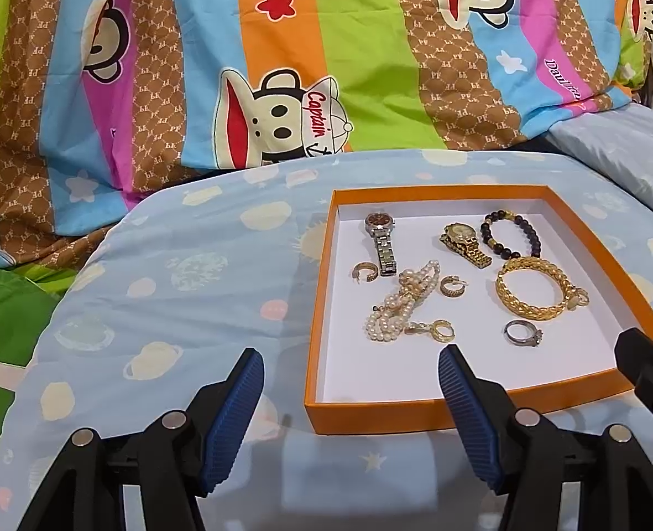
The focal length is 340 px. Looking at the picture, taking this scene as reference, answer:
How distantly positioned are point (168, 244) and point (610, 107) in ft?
2.901

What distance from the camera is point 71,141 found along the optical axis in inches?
16.45

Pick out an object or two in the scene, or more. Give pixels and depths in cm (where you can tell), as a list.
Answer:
- gold watch (462, 241): 24.9 cm
- stone ring (521, 333)
- dark bead bracelet (512, 232)
- gold chain bangle (528, 289)
- striped cartoon-monkey quilt (293, 40): 45.9 cm
- pearl strand (404, 303)

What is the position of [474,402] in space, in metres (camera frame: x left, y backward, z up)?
(-0.040, -0.082, -0.038)

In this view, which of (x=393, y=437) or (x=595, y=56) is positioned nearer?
(x=393, y=437)

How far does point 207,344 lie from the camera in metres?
0.208

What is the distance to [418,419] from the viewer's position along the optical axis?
14.0 cm

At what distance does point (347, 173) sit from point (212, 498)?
34.2 centimetres

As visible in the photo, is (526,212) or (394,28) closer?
(526,212)

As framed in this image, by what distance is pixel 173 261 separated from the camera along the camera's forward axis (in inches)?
11.30

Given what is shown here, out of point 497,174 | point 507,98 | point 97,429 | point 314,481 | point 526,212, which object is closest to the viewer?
point 314,481

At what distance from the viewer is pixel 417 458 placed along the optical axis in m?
0.137

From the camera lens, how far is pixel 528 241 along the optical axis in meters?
0.252

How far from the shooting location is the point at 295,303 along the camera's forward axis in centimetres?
23.0

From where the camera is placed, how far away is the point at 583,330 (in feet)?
0.566

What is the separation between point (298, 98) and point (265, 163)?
0.116m

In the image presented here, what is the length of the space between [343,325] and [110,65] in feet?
2.102

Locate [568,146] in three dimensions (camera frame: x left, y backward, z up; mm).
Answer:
(-371, -405, 184)
